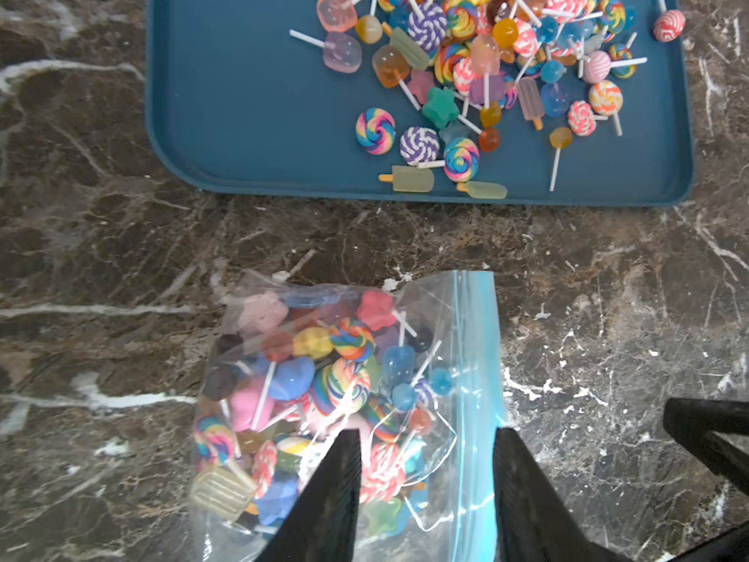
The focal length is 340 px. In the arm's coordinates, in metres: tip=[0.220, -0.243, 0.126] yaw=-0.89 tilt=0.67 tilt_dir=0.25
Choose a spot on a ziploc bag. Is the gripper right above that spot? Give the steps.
Ziploc bag: pixel (342, 390)
Where the gripper would land: (368, 379)
Gap right in the picture: about -0.014 m
Gap up in the picture: about -0.004 m
Picture right, in the arm's axes = (cos(yaw), sin(yaw)) = (cos(-0.89), sin(-0.89)) = (0.629, -0.777)
Picture up, in the arm's axes = (-sin(yaw), cos(yaw)) = (0.777, 0.629)
Move = gap right * picture right + gap up * picture up = -0.014 * (0.629, -0.777) + (-0.004) * (0.777, 0.629) = (-0.012, 0.008) m
Goal = tip + move = (0.220, -0.243) + (-0.012, 0.008) = (0.208, -0.235) m
Length of the move = sqrt((-0.012)^2 + 0.008^2) = 0.014 m
Lined up (within 0.02 m)? 0.014 < 0.02, so yes
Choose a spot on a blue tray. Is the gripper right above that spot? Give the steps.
Blue tray: pixel (232, 107)
Where the gripper would land: (368, 379)
Gap right in the picture: about -0.076 m
Gap up in the picture: about 0.139 m
Picture right, in the arm's axes = (cos(yaw), sin(yaw)) = (cos(-0.89), sin(-0.89)) = (0.629, -0.777)
Picture up, in the arm's axes = (-sin(yaw), cos(yaw)) = (0.777, 0.629)
Move = gap right * picture right + gap up * picture up = -0.076 * (0.629, -0.777) + 0.139 * (0.777, 0.629) = (0.060, 0.146) m
Goal = tip + move = (0.220, -0.243) + (0.060, 0.146) = (0.280, -0.097) m
Length of the move = sqrt(0.060^2 + 0.146^2) = 0.158 m
Lined up (within 0.02 m)? 0.158 >= 0.02, so no
